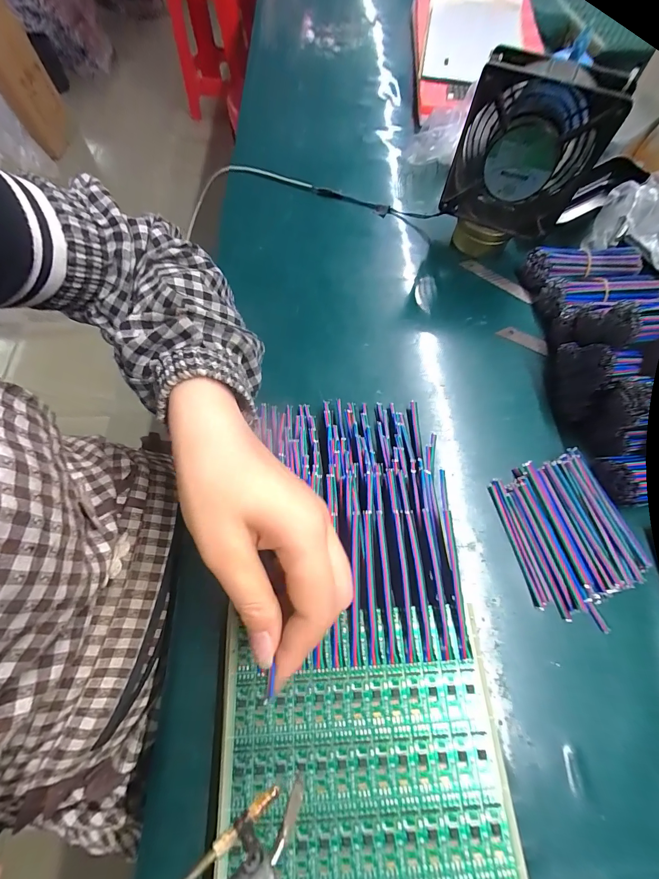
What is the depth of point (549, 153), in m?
0.30
